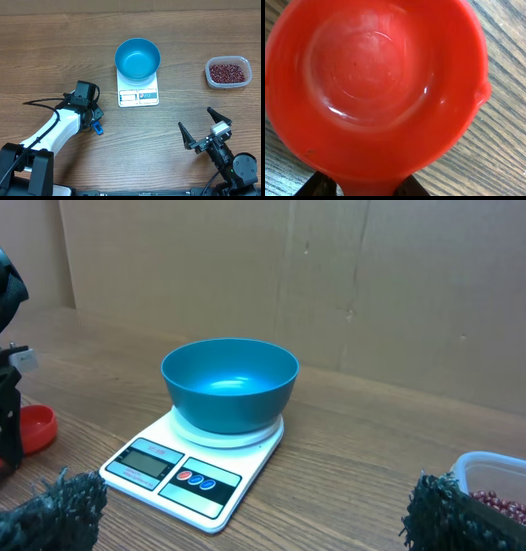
The z-distance from the camera to the empty red scoop seen at [372, 74] is 90 millimeters.
The picture puts the surface at [302, 149] at a depth of 75 millimeters.
The z-distance from the camera to the surface at [320, 66] is 84 millimeters.
The estimated distance from the surface at [320, 66] to the empty red scoop seen at [372, 74] is 21 millimeters.
From the camera's viewpoint, the farther of the surface at [402, 108] and the surface at [525, 121] is the surface at [525, 121].
A straight line from the surface at [302, 149] to the surface at [525, 121] would be 107 millimeters long.
The segment joining the surface at [432, 23] and the surface at [494, 0] has a length of 35 millimeters.
In this image, the depth of the surface at [432, 23] is roughly 87 millimeters.
